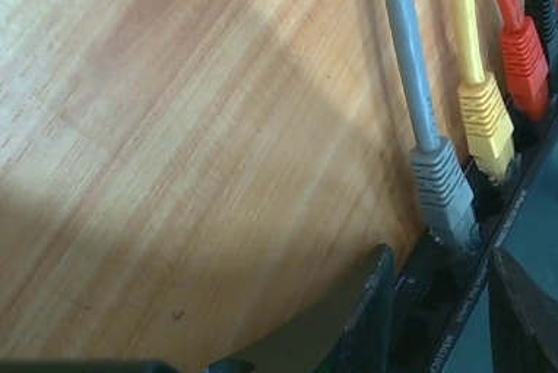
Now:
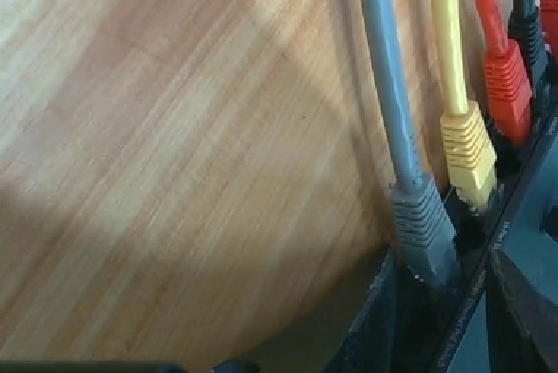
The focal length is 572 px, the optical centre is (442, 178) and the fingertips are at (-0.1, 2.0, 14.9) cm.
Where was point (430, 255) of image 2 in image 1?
[448, 214]
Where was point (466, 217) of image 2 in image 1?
[485, 186]
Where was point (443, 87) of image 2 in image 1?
[460, 59]
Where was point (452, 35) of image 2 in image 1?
[466, 6]
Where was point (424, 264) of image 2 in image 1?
[443, 223]
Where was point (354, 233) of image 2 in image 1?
[372, 202]
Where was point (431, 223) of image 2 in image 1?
[449, 184]
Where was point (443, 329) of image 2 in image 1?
[461, 288]
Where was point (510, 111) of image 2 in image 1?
[527, 86]
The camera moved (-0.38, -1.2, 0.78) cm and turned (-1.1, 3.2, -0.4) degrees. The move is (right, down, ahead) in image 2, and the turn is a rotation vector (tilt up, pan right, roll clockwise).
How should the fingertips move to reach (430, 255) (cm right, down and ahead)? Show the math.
Same point in image 1: (448, 214)
Lens distortion: small
Corrected for the turn = (448, 214) rotated by (1.1, -3.2, 0.4) degrees = (416, 203)
Shift in y = 203 − 255 = -52 px
Pixels from centre = 203 − 178 = 25 px
Depth = (focal length × move down − pixels from centre × move ahead) ÷ shift = (572 × (-1.2) − 25 × 0.78) ÷ (-52) = (-686.4 − 19.5) ÷ (-52) = -705.9 ÷ (-52) = 13.6 cm
Right of the camera = (x − centre x) × depth ÷ focal length = (430 − 442) × 13.6 ÷ 572 = -0.3 cm
Down from the camera = (y − centre y) × depth ÷ focal length = (255 − 178) × 13.6 ÷ 572 = 1.8 cm
Offset = (right, down, depth) − fingertips = (-0.3, 1.8, 13.6) − (-0.1, 2.0, 14.9) = (-0.2, -0.2, -1.3) cm
Is that point where the fingertips would close? maybe
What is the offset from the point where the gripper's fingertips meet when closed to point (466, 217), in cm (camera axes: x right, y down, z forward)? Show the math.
Same point in image 1: (485, 186)
Lens distortion: small
Corrected for the turn = (485, 186) rotated by (1.1, -3.2, 0.4) degrees = (453, 175)
Shift in y = 175 − 217 = -42 px
Pixels from centre = 175 − 178 = -3 px
Depth = (focal length × move down − pixels from centre × move ahead) ÷ shift = (572 × (-1.2) − (-3) × 0.78) ÷ (-42) = (-686.4 − (-2.34)) ÷ (-42) = -684.06 ÷ (-42) = 16.3 cm
Right of the camera = (x − centre x) × depth ÷ focal length = (466 − 442) × 16.3 ÷ 572 = 0.7 cm
Down from the camera = (y − centre y) × depth ÷ focal length = (217 − 178) × 16.3 ÷ 572 = 1.1 cm
Offset = (right, down, depth) − fingertips = (0.7, 1.1, 16.3) − (-0.1, 2.0, 14.9) = (0.8, -0.9, 1.4) cm
Is that point where the fingertips would close? no
